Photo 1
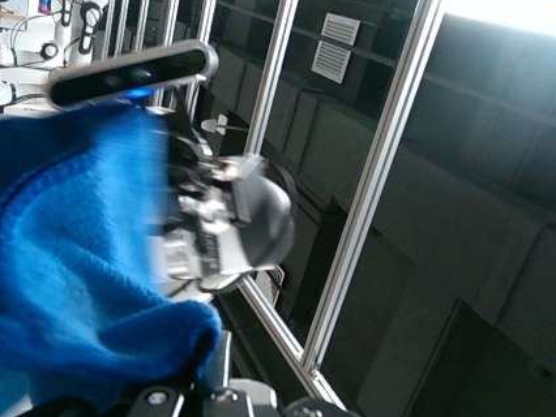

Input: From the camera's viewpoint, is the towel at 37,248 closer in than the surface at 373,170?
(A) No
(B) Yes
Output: (B)
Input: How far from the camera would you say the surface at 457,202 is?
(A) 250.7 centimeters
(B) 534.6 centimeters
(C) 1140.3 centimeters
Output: (A)
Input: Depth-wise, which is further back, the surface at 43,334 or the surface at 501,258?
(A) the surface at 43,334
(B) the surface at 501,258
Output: (B)
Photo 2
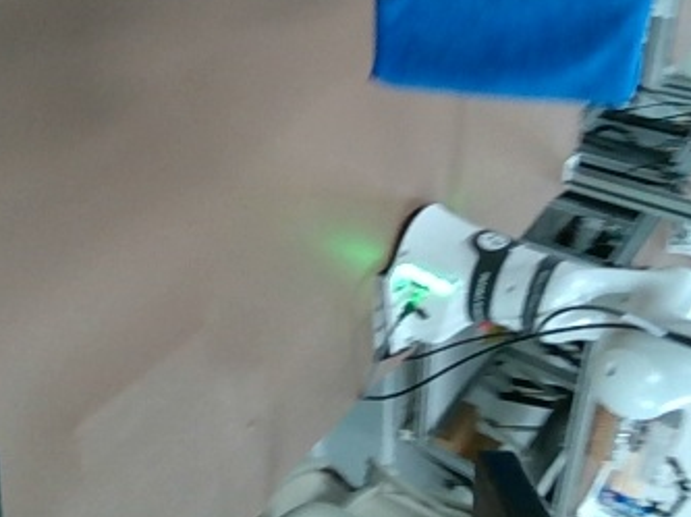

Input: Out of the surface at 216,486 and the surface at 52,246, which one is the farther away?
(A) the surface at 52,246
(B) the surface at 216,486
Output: (B)
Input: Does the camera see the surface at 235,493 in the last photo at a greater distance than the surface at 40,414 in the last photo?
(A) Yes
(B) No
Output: (A)
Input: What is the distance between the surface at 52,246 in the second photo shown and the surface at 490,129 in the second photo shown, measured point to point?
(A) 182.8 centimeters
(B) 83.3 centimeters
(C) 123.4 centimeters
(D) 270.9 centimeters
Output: (B)
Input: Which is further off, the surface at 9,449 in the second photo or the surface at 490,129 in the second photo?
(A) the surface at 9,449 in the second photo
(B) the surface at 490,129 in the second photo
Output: (B)
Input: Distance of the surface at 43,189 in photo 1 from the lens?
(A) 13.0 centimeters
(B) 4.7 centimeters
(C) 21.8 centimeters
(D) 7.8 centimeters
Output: (A)
